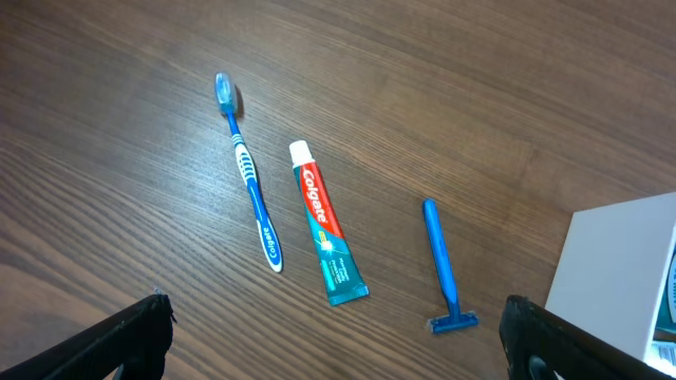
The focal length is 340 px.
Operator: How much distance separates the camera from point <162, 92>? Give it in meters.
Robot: ~0.327 meters.
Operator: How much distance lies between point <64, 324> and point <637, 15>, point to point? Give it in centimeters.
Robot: ~65.3 centimeters.
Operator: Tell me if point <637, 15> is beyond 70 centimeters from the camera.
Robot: Nope.
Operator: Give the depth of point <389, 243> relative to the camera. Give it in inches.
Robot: ~12.2 inches.
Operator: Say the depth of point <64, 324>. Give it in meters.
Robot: ~0.276 meters.
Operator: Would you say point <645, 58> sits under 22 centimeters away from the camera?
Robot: Nope.
